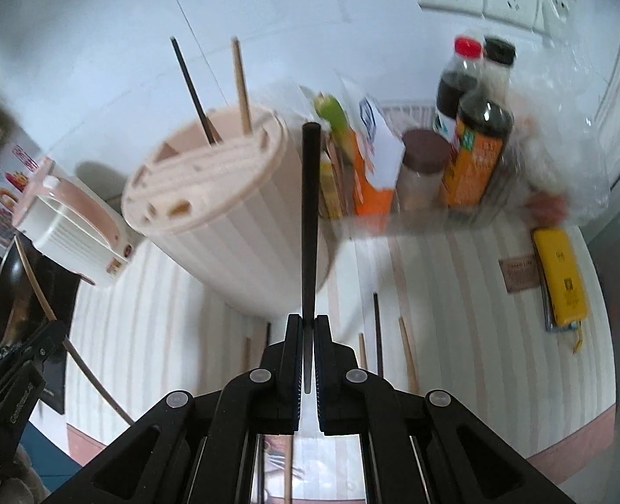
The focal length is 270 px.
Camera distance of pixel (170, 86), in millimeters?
281 mm
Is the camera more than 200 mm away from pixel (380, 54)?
Yes
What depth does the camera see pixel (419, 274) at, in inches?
12.8 in
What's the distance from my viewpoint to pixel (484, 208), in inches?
11.6 in
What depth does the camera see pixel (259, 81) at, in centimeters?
29.9 cm
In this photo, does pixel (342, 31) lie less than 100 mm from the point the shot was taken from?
No
